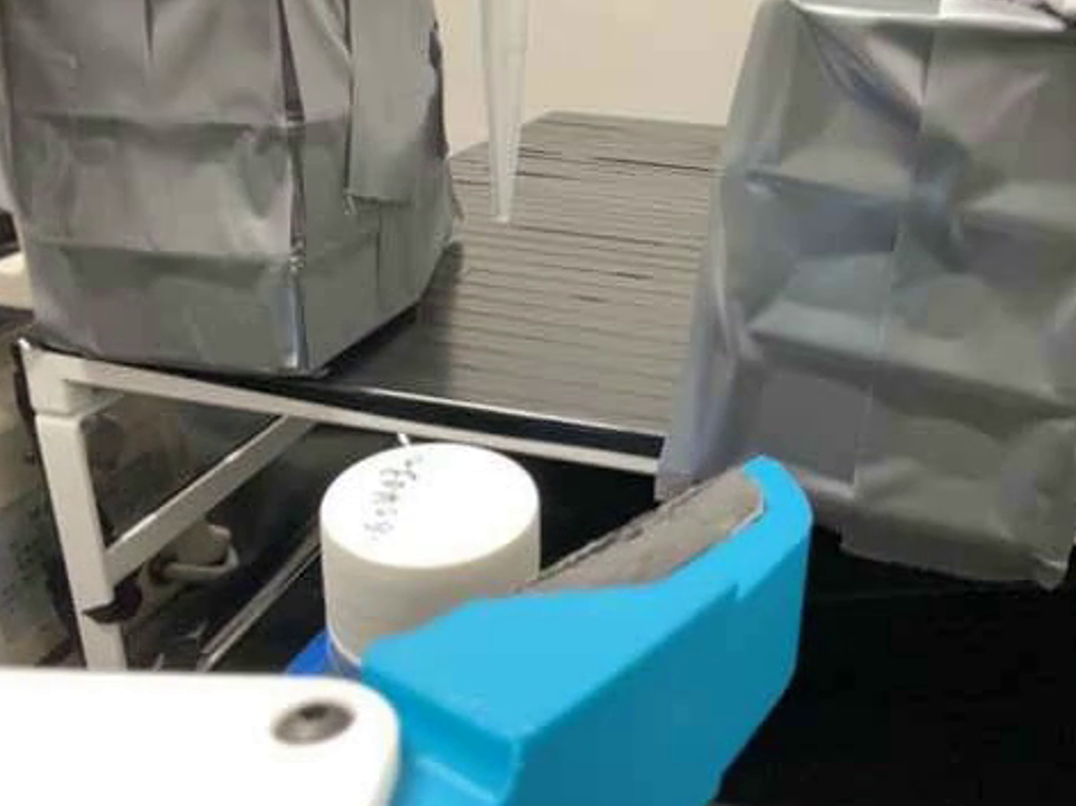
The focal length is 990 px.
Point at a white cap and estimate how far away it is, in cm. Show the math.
Position in the image: (430, 526)
Edge pixels: (325, 577), (531, 482)
Apparent size = √((531 − 325)² + (577 − 482)²) = 227 px
Physical size ≈ 3.9 cm
Depth = focal length × physical size ÷ apparent size = 990 × 3.9 ÷ 227 = 17.0 cm
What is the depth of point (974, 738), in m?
0.37
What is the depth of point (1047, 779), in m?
0.36
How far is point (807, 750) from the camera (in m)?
0.36
